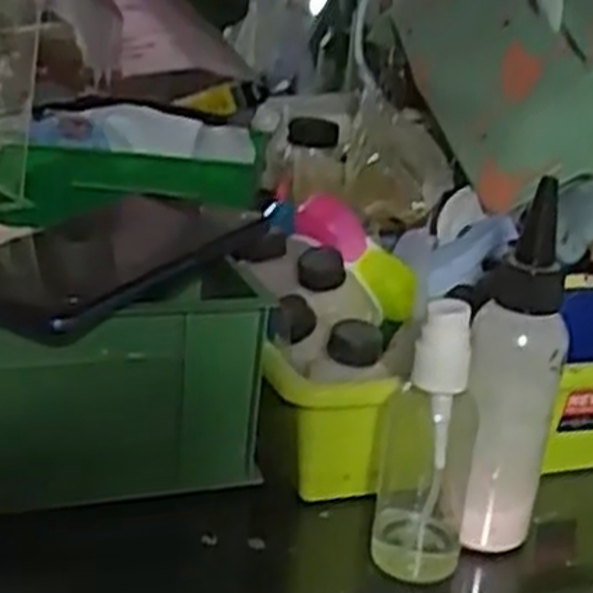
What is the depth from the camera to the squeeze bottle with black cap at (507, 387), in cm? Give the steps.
Opposite edges: (540, 180), (519, 546)
Actual size across the view ≈ 14.1 cm
Size in the image = √((540 - 519)² + (546 - 180)²) = 367 px
Focal length ≈ 1070 px
Distance from the camera = focal length · actual size / size in the image = 1070 · 14.1 / 367 = 41.1 cm
